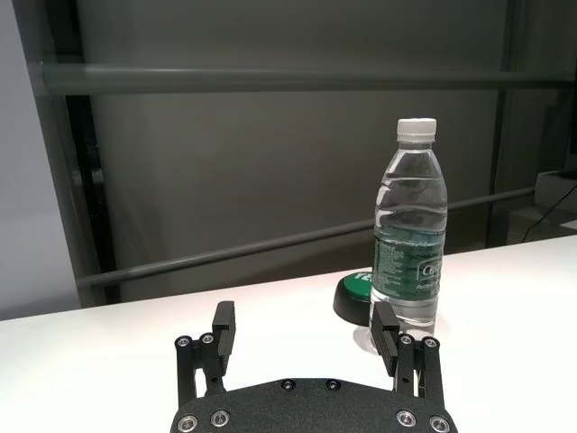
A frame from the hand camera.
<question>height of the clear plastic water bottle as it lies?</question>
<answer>around 21.9 cm</answer>
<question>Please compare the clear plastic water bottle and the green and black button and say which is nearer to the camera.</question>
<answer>the clear plastic water bottle</answer>
